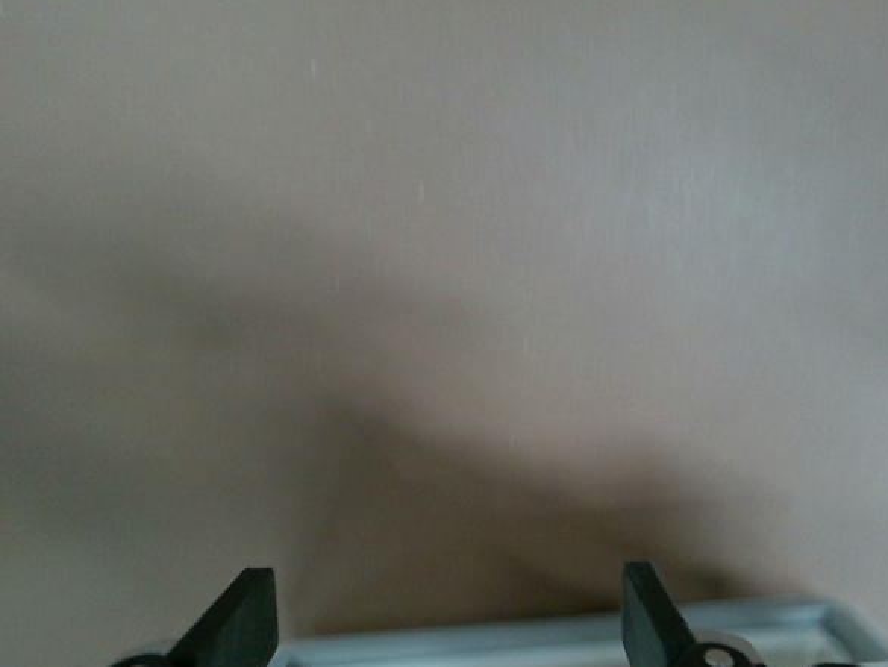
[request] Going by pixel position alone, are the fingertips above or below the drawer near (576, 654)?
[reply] The fingertips appear above the drawer near (576, 654) in the shot.
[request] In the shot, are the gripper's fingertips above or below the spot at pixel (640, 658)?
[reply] In the shot, the gripper's fingertips are above the spot at pixel (640, 658).
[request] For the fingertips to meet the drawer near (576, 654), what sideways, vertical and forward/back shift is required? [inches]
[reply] I'd say 2.0 inches right, 3.2 inches down and 3.8 inches forward.
